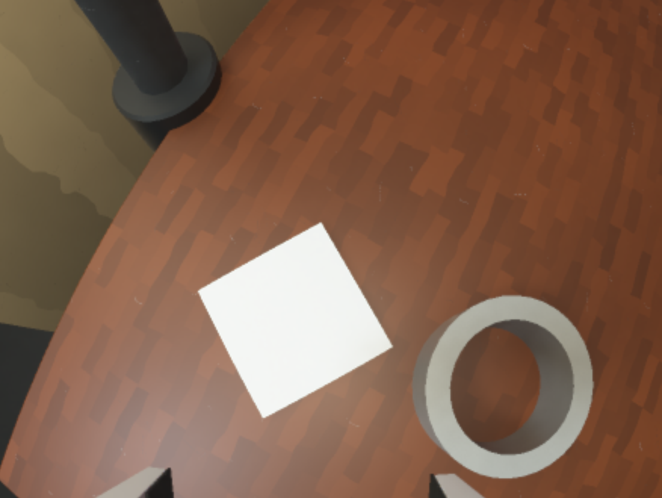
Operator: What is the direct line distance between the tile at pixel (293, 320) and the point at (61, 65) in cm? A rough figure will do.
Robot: 56 cm
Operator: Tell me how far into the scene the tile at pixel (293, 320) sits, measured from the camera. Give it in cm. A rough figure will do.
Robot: 28 cm
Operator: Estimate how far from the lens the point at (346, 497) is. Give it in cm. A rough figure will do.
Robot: 25 cm
